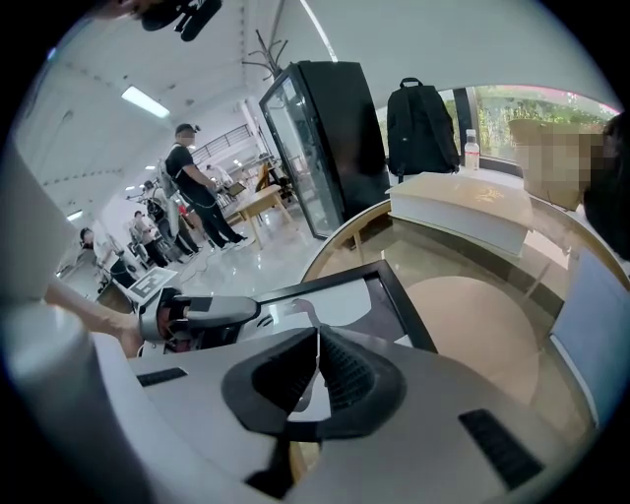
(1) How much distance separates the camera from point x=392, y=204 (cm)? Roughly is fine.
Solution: 25 cm
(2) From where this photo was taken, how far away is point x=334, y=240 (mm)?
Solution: 275 mm
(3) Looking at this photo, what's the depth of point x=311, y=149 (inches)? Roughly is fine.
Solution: 27 in
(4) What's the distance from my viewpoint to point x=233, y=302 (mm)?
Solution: 148 mm
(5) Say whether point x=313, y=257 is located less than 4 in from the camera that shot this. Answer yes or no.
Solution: No
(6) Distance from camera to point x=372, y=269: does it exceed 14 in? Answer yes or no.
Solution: No
